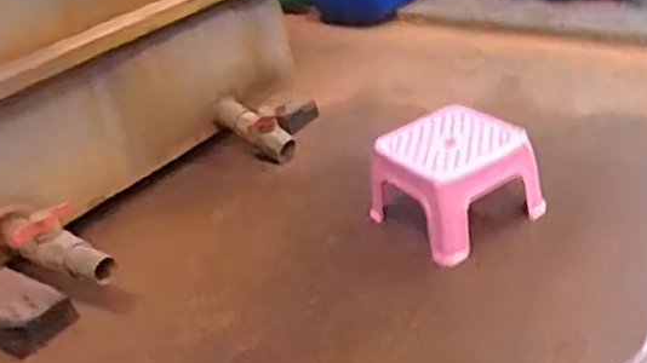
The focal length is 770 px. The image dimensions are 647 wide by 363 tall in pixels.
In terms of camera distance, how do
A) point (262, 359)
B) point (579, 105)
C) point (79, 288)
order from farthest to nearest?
1. point (579, 105)
2. point (79, 288)
3. point (262, 359)

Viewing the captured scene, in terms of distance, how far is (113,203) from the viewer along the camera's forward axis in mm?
1583

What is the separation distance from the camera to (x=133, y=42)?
1.451m

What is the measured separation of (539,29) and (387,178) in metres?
0.874

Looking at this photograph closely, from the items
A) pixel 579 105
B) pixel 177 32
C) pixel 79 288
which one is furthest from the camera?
pixel 579 105

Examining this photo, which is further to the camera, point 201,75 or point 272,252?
point 201,75

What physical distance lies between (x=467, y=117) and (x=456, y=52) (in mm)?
639

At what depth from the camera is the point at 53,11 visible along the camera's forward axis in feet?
4.734

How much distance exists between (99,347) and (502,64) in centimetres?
115.9

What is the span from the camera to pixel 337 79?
1828mm

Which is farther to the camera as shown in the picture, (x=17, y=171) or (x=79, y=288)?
(x=17, y=171)

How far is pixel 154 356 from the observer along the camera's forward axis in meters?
1.223

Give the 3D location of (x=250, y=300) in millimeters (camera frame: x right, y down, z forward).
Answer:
(-116, 192, 1260)

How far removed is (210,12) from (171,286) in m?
0.563

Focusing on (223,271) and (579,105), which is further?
(579,105)

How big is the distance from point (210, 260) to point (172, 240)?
0.183 metres

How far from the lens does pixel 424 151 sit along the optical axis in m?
1.303

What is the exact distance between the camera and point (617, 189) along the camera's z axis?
1.391m

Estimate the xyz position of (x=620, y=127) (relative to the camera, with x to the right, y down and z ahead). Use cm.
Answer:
(57.3, -10.5, 143.1)

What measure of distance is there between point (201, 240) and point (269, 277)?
0.225 m

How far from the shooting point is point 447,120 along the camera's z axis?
1337 mm

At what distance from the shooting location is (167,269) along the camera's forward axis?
1417 millimetres

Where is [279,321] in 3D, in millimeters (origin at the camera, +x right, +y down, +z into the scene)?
(-67, 218, 1216)
